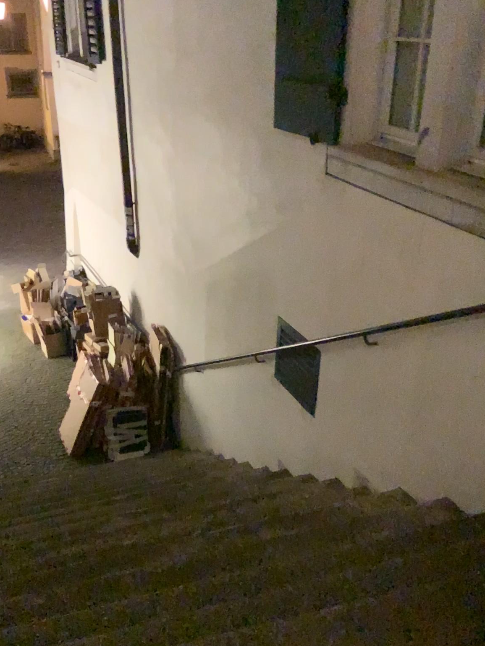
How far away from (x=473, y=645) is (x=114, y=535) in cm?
208

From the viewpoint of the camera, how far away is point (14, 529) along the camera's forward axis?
3776mm

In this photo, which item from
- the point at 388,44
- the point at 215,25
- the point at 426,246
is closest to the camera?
the point at 426,246

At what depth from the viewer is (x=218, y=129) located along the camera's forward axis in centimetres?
482

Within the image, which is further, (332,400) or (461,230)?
(332,400)

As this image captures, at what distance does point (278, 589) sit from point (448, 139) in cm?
196

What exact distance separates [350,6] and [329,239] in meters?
1.16

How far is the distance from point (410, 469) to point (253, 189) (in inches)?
88.0

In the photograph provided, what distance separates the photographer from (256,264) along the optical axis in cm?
468

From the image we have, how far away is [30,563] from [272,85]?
117 inches

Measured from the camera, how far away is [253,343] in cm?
485

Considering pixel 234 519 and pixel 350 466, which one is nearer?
pixel 234 519

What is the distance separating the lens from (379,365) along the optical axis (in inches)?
136

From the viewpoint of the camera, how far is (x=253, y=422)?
4950mm

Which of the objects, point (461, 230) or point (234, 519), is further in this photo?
point (234, 519)

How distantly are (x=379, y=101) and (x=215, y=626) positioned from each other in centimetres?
260

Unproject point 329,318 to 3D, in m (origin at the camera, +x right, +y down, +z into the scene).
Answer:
(0.50, -0.03, 3.85)

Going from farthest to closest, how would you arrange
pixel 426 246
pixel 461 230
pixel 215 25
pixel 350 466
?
pixel 215 25 > pixel 350 466 > pixel 426 246 > pixel 461 230

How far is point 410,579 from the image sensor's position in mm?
2046

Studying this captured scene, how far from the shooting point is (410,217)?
302 centimetres

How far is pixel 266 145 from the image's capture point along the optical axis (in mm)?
4333

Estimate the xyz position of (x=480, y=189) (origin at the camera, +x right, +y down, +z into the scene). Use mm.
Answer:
(938, -528, 2620)

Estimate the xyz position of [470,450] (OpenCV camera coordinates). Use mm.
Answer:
(979, 548, 2826)
